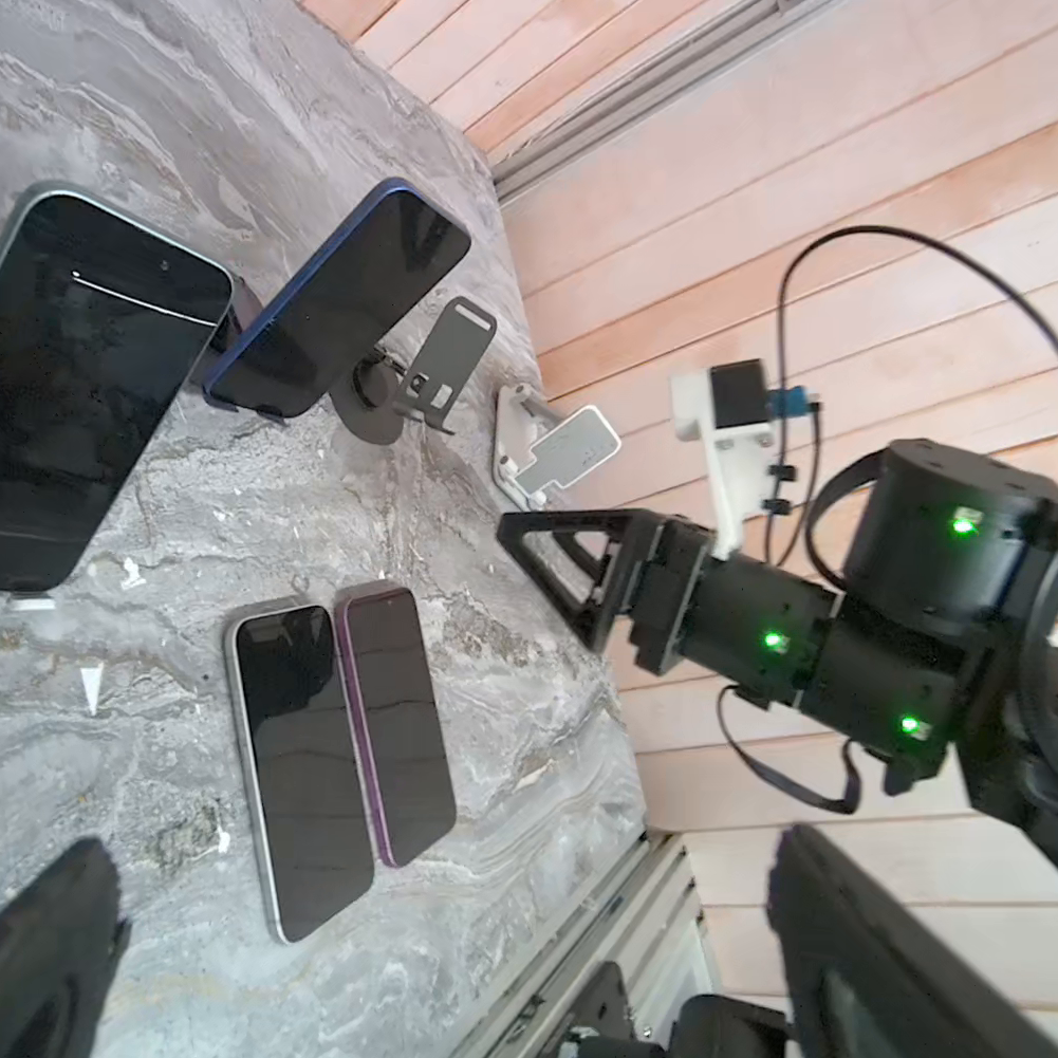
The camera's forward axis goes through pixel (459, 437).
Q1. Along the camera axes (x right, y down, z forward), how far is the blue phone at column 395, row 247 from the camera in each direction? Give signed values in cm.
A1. (-2.3, -9.8, 34.3)

